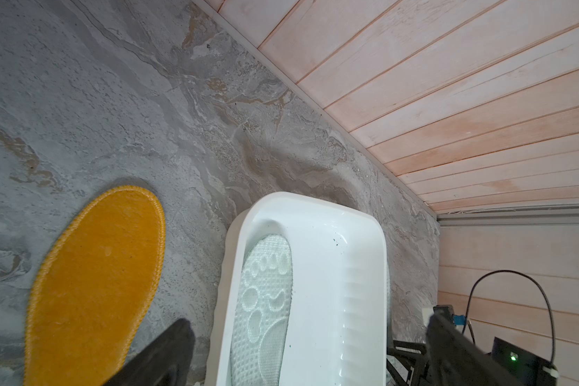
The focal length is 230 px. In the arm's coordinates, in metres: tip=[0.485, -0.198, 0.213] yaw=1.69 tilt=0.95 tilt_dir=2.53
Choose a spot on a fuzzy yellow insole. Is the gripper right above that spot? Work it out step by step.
Fuzzy yellow insole: pixel (96, 282)
Spot straight below the gripper: (177, 277)
Offset right in the image: about -0.061 m
Offset up in the image: about 0.002 m
Image right, in the arm's axes = (cos(yaw), sin(yaw)) = (cos(1.69), sin(1.69)) = (-0.119, 0.993)
Image up, in the arm's axes = (-sin(yaw), cos(yaw)) = (-0.993, -0.119)
Move = offset right * image right + offset up * image up = -0.061 * (-0.119, 0.993) + 0.002 * (-0.993, -0.119) = (0.005, -0.061) m
Goal = tip + move = (0.485, -0.198) + (0.005, -0.061) = (0.490, -0.259) m
Distance to move = sqrt(0.005^2 + (-0.061)^2) = 0.061 m
Lined up (within 0.02 m)? 0.061 >= 0.02, so no
